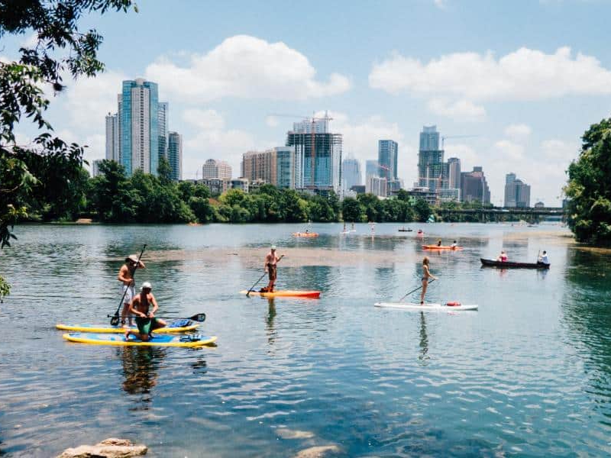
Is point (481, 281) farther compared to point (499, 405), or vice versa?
point (481, 281)

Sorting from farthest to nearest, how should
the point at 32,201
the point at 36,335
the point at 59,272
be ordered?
1. the point at 59,272
2. the point at 36,335
3. the point at 32,201

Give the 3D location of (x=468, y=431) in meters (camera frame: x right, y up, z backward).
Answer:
(3.61, -4.49, -12.03)

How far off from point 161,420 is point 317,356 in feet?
21.8

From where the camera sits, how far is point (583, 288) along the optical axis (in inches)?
1392

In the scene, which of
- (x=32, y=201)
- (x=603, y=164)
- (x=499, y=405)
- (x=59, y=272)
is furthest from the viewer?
(x=603, y=164)

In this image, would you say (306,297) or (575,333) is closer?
(575,333)

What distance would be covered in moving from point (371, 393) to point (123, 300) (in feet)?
39.1

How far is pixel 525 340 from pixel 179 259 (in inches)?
1452

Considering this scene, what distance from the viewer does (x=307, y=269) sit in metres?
45.1

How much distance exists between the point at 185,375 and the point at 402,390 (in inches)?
237

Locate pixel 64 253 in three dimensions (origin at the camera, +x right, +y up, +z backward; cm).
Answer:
(-2390, -247, -5417)

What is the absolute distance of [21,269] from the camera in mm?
40274

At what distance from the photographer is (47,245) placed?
64797 mm

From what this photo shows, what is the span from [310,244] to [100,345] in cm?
6118

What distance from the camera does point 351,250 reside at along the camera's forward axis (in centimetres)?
6872

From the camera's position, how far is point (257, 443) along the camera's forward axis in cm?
1115

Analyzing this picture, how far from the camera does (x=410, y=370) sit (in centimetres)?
1645

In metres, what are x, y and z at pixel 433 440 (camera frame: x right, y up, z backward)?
(2.72, -4.50, -11.55)

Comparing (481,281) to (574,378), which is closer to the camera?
(574,378)

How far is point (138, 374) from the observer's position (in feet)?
50.3

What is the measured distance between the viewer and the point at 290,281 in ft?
123

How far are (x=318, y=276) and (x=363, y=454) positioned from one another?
29.6 metres
